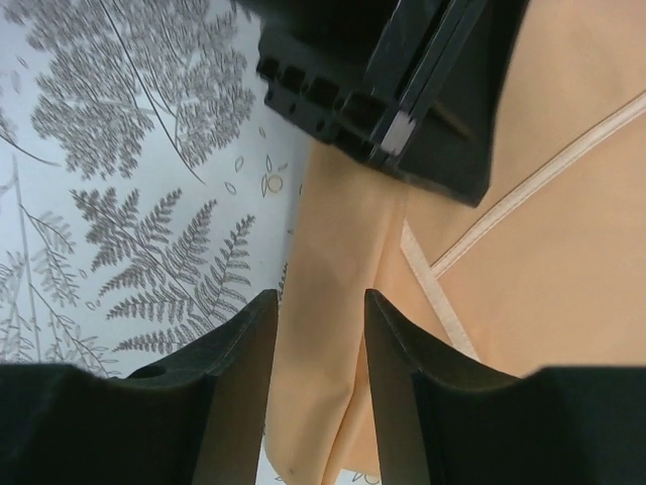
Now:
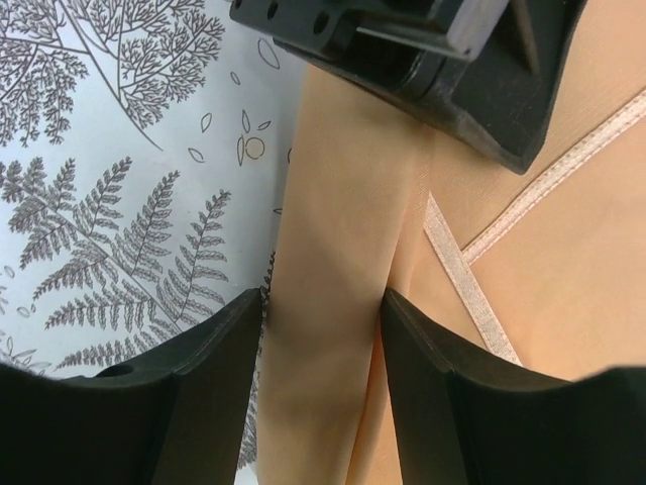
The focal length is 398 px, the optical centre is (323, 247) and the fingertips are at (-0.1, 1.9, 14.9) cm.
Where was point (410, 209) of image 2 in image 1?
[388, 236]
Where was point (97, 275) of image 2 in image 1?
[149, 278]
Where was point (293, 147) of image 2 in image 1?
[303, 184]
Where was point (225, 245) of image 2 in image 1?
[249, 256]
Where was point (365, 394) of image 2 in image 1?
[354, 382]
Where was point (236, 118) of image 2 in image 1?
[262, 162]
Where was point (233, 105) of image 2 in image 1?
[260, 152]
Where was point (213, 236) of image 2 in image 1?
[240, 250]
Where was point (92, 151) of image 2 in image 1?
[153, 183]
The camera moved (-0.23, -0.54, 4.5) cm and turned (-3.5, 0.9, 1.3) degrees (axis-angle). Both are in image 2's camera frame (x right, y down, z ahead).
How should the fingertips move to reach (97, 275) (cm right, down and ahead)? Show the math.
Same point in image 1: (149, 278)
Lens distortion: small
Corrected for the turn = (149, 278) rotated by (3.5, -0.9, -1.3) degrees = (143, 258)
Disparity in x = 143 - 97 = 46 px
Pixels from centre = 143 - 323 = -180 px
Depth = (focal length · move right - pixels from centre · move ahead) / disparity = (398 · (-0.23) - (-180) · 4.5) / 46 = (-91.54 - (-810)) / 46 = 718.46 / 46 = 15.6 cm
Right of the camera = (x - centre x) · depth / focal length = (97 - 323) · 15.6 / 398 = -8.9 cm
Down from the camera = (y - centre y) · depth / focal length = (275 - 247) · 15.6 / 398 = 1.1 cm
Offset = (right, down, depth) - fingertips = (-8.9, 1.1, 15.6) - (-0.1, 1.9, 14.9) = (-8.8, -0.8, 0.7) cm
Would closing now pinch that exact spot? no
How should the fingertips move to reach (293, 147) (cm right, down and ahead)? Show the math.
Same point in image 1: (303, 184)
Lens distortion: small, but there's too little parallax to triangulate reliably
Estimated depth ≈ 13.6 cm
Right of the camera = (x - centre x) · depth / focal length = (293 - 323) · 13.6 / 398 = -1.0 cm
Down from the camera = (y - centre y) · depth / focal length = (147 - 247) · 13.6 / 398 = -3.4 cm
Offset = (right, down, depth) - fingertips = (-1.0, -3.4, 13.6) - (-0.1, 1.9, 14.9) = (-0.9, -5.3, -1.3) cm
Would closing now pinch that exact spot? no
